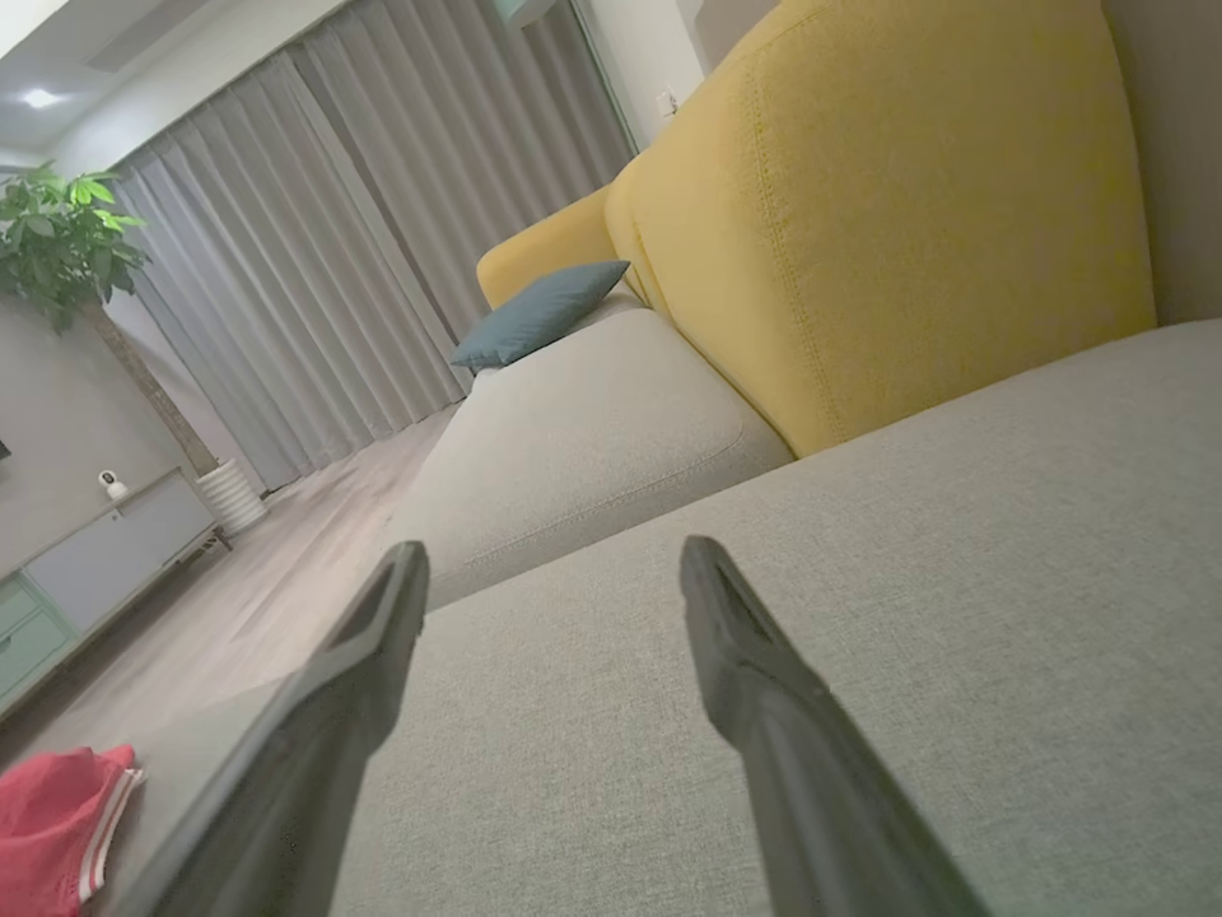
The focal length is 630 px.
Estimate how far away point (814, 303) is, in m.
0.53
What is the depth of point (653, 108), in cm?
240.3
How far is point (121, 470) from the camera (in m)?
3.18
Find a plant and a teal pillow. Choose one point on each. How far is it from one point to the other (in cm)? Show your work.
Plant: pixel (61, 259), depth: about 288.1 cm
Teal pillow: pixel (570, 291), depth: about 175.3 cm
Difference in the image plane: about 241.3 cm
Depth difference = 288.1 - 175.3 = 112.8 cm
Distance = sqrt(difference in the image plane^2 + depth difference^2) = sqrt(241.3^2 + 112.8^2) = 266.4 cm
